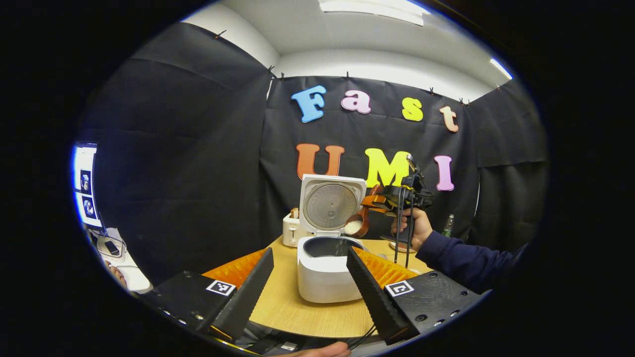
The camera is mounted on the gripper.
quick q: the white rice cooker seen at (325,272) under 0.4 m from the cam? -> yes
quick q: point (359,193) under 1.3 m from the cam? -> yes
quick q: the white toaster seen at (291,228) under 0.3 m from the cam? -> no
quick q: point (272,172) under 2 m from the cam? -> yes
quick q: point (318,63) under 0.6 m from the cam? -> no
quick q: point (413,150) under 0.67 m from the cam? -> no
